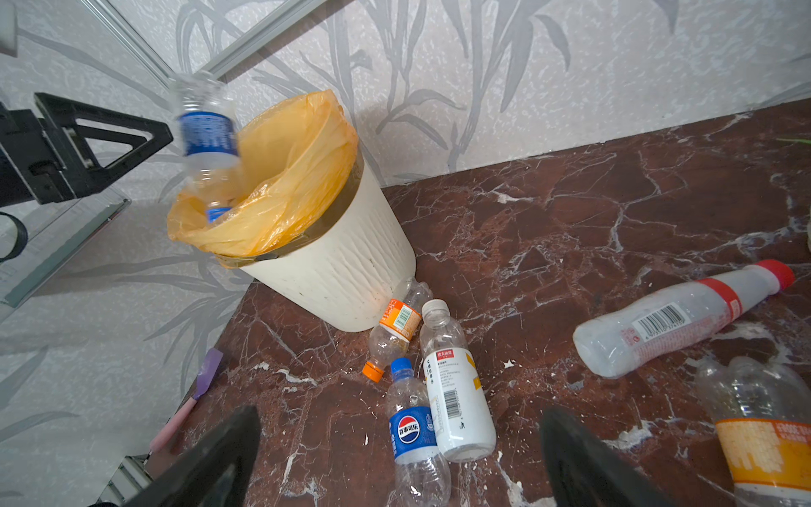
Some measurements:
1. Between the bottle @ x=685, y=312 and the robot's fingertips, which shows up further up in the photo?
the bottle @ x=685, y=312
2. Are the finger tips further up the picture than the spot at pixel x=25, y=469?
yes
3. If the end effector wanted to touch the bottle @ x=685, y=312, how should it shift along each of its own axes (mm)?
right by 282 millimeters; down by 83 millimeters; forward by 165 millimeters
